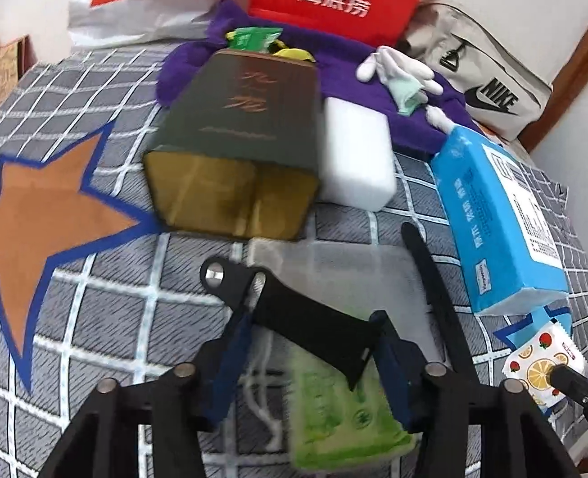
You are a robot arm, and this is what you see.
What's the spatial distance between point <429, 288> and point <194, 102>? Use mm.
174 mm
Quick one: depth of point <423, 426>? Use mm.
59 mm
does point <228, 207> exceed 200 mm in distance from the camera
no
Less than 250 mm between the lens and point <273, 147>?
yes
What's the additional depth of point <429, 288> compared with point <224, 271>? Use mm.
34 mm
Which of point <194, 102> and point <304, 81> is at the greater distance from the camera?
point <304, 81>
